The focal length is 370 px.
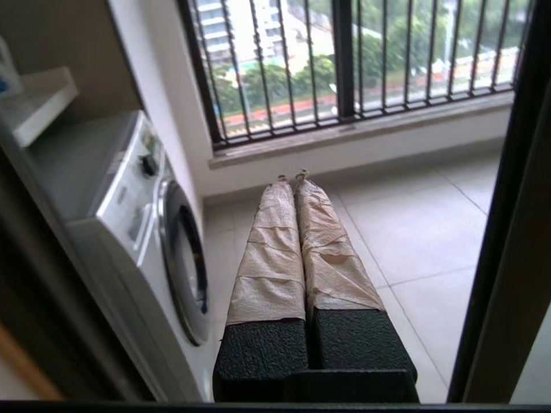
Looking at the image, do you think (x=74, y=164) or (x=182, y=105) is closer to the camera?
(x=74, y=164)

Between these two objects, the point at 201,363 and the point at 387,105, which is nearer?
the point at 201,363

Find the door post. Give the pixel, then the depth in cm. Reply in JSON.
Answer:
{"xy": [523, 201], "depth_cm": 37.9}

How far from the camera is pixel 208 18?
67.97 inches

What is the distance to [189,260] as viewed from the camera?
1.168 meters

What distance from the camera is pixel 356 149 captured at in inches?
82.51

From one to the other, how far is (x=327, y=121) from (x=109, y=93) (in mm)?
1289

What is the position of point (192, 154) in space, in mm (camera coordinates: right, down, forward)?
(-442, -275, 1951)

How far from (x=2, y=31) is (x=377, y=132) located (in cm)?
168.7

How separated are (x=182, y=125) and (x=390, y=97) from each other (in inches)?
45.47

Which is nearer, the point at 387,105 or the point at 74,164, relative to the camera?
the point at 74,164

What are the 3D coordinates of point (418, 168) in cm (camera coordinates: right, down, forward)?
(80.5, -21.4, 213.3)

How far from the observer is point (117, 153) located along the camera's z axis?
0.849 meters

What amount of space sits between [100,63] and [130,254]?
68.2cm

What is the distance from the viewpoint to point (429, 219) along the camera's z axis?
5.874 ft

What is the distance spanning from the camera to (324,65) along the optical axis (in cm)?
193.7

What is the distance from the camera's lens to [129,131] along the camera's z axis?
38.17 inches

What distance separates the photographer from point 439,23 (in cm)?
190.8
